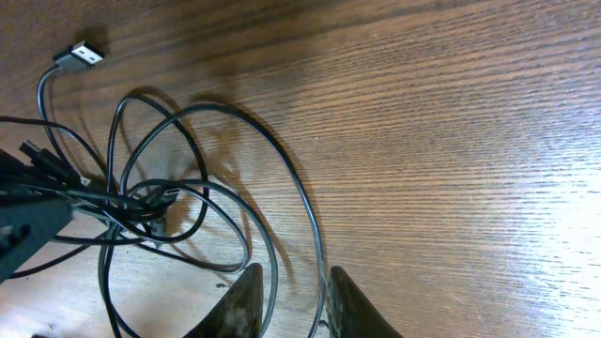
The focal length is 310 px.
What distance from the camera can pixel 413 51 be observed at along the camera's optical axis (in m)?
0.12

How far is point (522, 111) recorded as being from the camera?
0.370 ft

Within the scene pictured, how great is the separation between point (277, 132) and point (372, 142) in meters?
0.05

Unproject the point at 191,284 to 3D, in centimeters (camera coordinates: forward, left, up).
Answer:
(25.3, 8.9, -9.8)

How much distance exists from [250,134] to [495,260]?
0.14 metres

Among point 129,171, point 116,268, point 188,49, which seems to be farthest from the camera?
point 116,268

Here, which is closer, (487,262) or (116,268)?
(487,262)

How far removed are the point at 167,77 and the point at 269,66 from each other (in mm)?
65

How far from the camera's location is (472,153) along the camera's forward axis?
0.412ft

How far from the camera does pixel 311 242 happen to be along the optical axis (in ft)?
0.59

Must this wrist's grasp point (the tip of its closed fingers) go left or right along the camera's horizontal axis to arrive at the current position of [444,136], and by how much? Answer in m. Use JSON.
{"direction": "right", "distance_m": 0.062}

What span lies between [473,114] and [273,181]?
10.3 centimetres

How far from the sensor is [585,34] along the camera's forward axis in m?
0.10

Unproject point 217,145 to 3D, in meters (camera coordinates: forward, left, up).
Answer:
(0.178, 0.047, 0.013)

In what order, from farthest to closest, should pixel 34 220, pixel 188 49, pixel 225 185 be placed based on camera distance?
pixel 225 185 → pixel 188 49 → pixel 34 220

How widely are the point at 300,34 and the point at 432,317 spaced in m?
0.17

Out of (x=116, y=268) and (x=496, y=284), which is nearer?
(x=496, y=284)

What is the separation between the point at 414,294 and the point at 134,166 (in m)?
0.20

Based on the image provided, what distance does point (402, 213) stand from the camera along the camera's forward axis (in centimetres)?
15.0

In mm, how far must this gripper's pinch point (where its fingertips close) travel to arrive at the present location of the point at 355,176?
71

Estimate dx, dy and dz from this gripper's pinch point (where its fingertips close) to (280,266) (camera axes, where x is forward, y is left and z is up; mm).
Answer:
(106, 11, -30)

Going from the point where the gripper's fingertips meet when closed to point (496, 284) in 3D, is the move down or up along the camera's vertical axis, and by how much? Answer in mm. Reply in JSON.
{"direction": "down", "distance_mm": 21}

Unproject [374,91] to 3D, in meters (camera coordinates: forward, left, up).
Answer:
(0.131, -0.033, 0.033)

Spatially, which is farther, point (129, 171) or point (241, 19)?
point (129, 171)

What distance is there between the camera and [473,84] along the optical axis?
0.12 metres

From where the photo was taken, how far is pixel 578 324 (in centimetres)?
13.9

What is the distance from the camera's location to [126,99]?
188 millimetres
